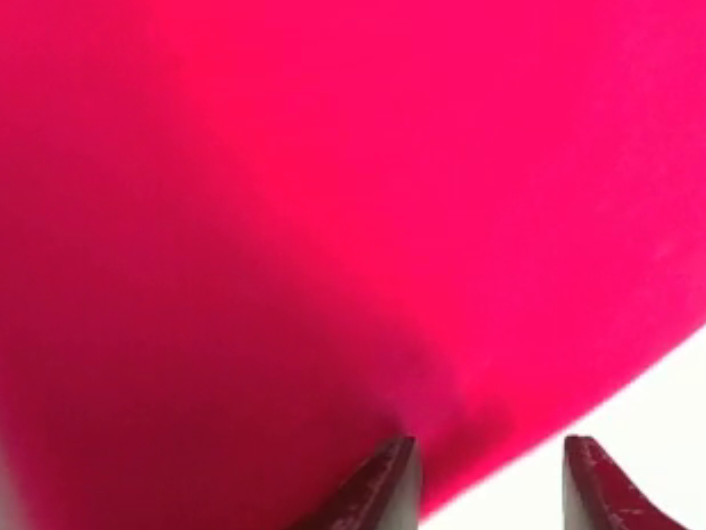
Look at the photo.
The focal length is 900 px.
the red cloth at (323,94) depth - 122 millimetres
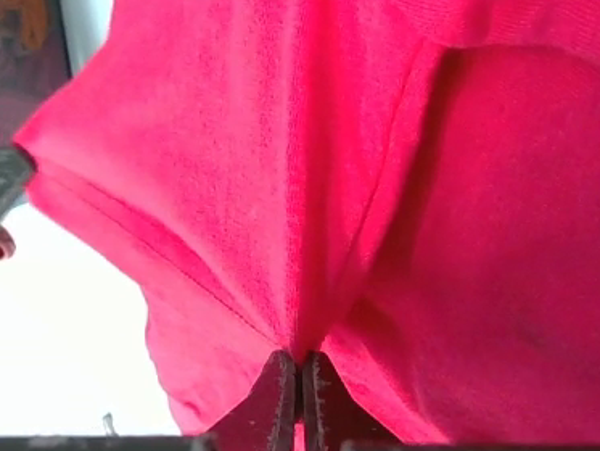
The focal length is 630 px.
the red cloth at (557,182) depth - 139 millimetres
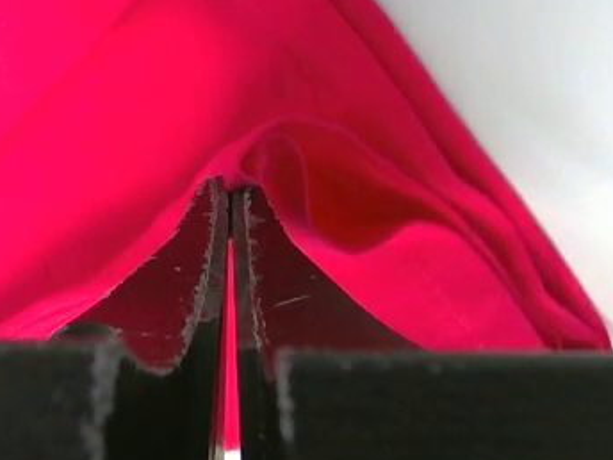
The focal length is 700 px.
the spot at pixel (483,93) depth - 167 millimetres
